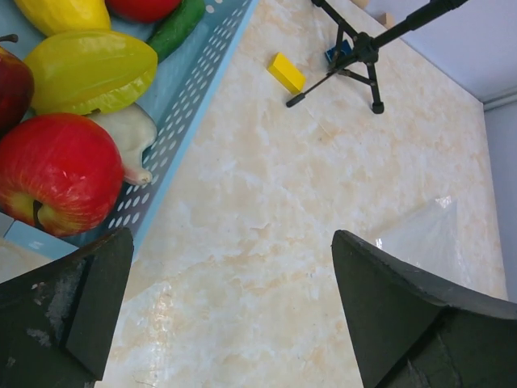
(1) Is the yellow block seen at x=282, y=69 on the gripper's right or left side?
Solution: right
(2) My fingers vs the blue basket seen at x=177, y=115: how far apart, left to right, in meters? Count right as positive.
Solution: -0.043
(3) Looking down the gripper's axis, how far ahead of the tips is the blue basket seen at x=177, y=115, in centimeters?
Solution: 15.3
